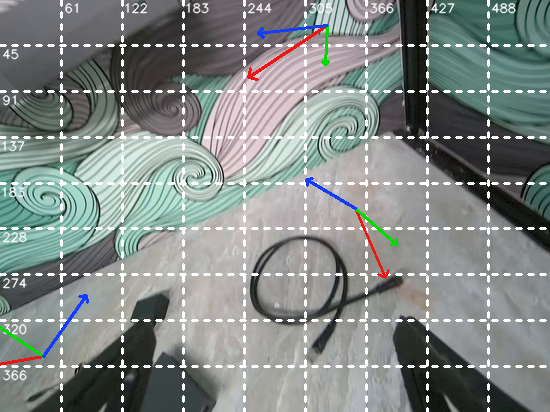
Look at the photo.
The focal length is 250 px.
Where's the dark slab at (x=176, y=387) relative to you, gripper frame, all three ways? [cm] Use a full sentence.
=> The fingertips will meet the dark slab at (x=176, y=387) after a gripper-frame move of 11.8 centimeters left, 25.0 centimeters down and 10.6 centimeters forward.
